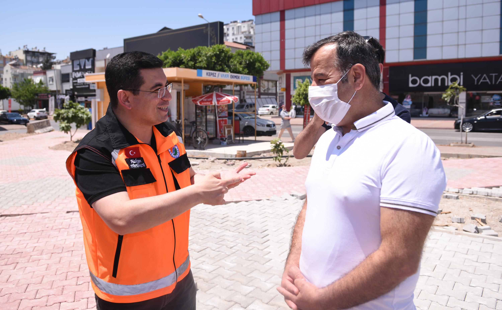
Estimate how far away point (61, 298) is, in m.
3.604
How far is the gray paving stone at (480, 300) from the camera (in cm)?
341.2
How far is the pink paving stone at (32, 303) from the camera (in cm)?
351.2
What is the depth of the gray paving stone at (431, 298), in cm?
350.6
